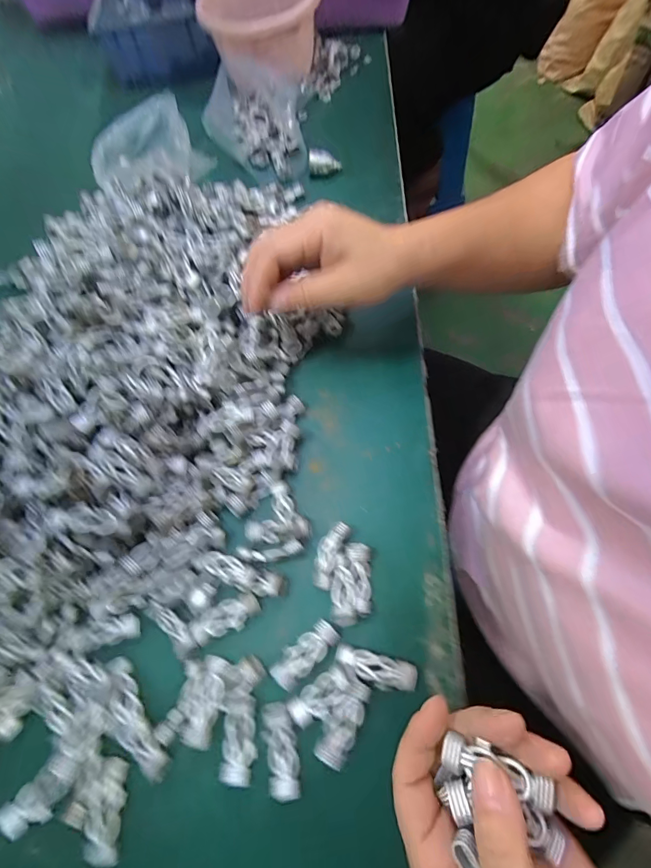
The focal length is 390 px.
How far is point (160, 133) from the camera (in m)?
0.42
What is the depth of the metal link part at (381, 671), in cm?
24.6
